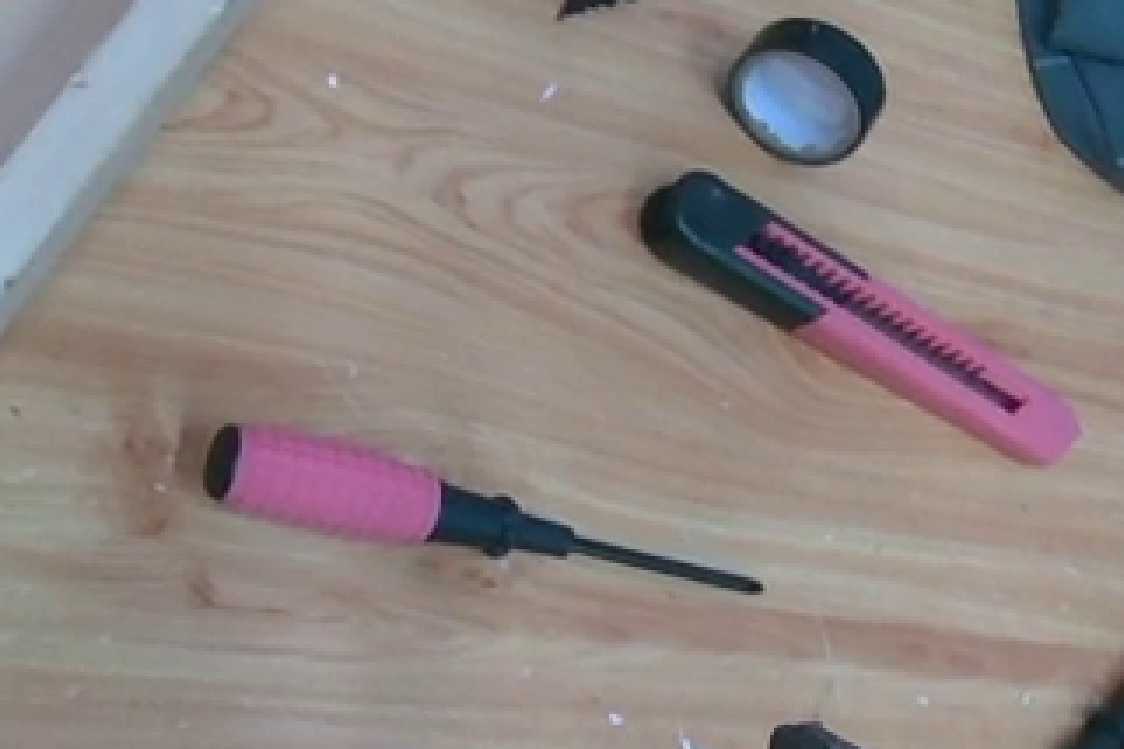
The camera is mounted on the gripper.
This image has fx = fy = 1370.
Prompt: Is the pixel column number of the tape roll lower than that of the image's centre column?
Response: no

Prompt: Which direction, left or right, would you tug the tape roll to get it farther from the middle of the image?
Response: right

